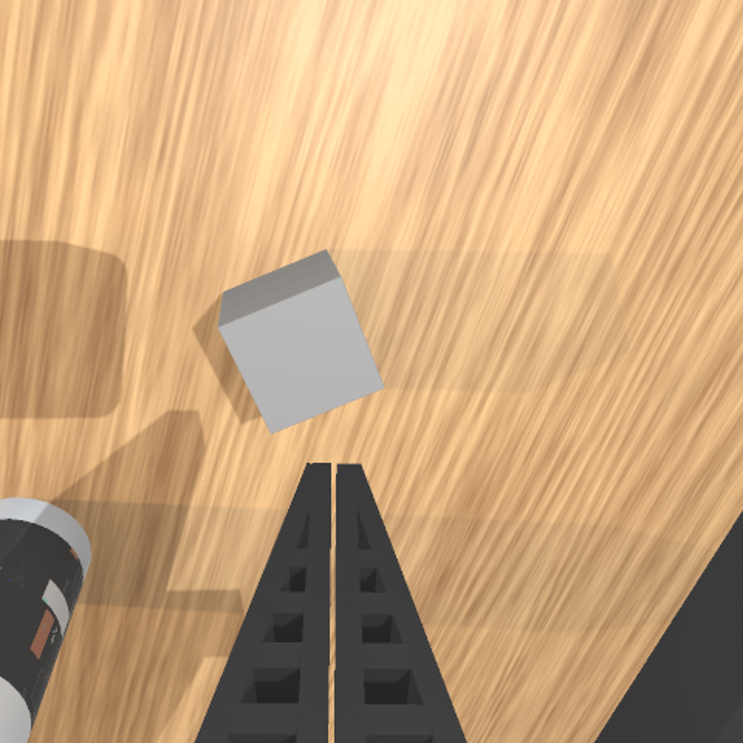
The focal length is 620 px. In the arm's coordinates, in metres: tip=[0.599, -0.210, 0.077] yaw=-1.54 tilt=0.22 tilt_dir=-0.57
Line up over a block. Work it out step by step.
Block: at (297, 341)
Where the gripper would land: (297, 325)
Offset right in the picture ≈ 0.001 m
Offset up in the picture ≈ -0.006 m
Picture right, in the arm's axes = (cos(yaw), sin(yaw)) = (cos(-1.54), sin(-1.54)) = (0.031, -1.000)
Picture up, in the arm's axes = (-sin(yaw), cos(yaw)) = (1.000, 0.031)
Move = offset right × picture right + offset up × picture up = 0.001 × (0.031, -1.000) + (-0.006) × (1.000, 0.031) = (-0.006, -0.001) m
Target = tip + move = (0.599, -0.210) + (-0.006, -0.001) = (0.593, -0.211) m
Length of the move = √((-0.006)² + (-0.001)²) = 0.006 m
Lined up before moving (within 0.02 m)? 0.006 < 0.02, so yes
